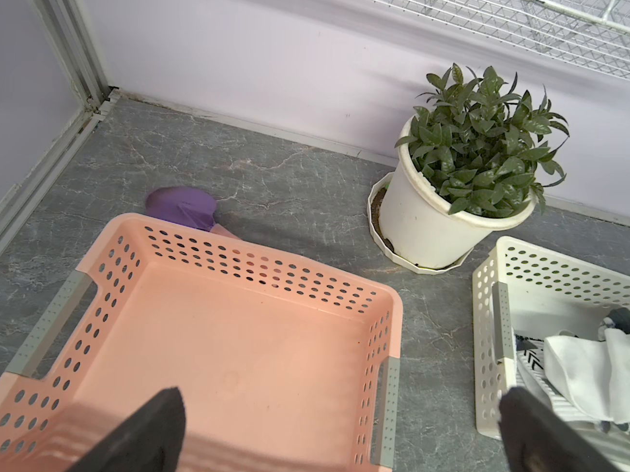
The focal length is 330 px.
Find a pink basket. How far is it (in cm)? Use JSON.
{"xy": [220, 317], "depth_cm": 36.6}
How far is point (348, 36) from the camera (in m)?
0.439
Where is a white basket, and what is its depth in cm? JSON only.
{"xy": [565, 292], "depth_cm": 47.2}
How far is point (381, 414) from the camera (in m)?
0.284
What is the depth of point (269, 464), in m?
0.309
